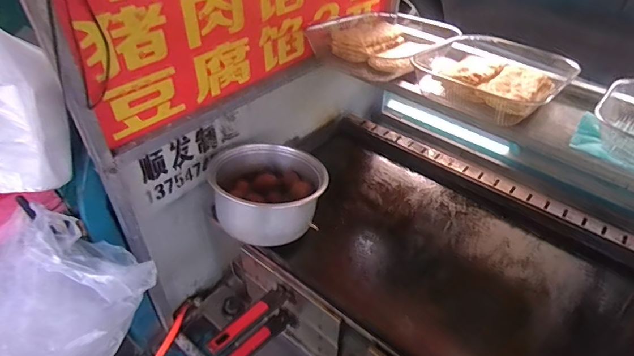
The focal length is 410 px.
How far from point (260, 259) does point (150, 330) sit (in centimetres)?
42.3

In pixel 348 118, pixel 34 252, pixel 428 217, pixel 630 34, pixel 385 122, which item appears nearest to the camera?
pixel 34 252

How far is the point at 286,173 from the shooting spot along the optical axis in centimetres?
96.8

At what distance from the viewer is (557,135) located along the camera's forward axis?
833 millimetres

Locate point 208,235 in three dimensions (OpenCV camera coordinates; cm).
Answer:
(-27.8, 14.9, 106.3)

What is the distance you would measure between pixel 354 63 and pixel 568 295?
2.207ft

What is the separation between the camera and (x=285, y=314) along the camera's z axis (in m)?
0.910

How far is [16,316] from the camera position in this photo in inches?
26.00

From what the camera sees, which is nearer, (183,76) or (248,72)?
(183,76)

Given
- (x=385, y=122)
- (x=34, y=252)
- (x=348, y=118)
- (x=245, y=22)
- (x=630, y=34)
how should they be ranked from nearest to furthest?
(x=34, y=252), (x=245, y=22), (x=348, y=118), (x=385, y=122), (x=630, y=34)

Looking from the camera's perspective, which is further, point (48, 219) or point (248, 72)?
point (248, 72)

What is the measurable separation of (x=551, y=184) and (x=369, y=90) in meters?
0.591

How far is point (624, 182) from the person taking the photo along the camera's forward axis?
71.1 centimetres

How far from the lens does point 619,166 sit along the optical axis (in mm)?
715

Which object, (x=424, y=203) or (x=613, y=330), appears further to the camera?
(x=424, y=203)

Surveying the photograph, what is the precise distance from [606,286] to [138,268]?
2.929ft

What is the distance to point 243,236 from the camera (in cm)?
85.2

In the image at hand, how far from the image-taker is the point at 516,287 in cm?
82.2

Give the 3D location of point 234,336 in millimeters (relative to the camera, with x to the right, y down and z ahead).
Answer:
(-147, 281, 733)

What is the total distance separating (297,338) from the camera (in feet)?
3.030

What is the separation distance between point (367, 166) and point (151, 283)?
0.613m

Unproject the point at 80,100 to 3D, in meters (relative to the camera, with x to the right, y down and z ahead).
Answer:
(-0.342, -0.112, 0.600)

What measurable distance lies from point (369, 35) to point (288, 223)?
52.1 cm
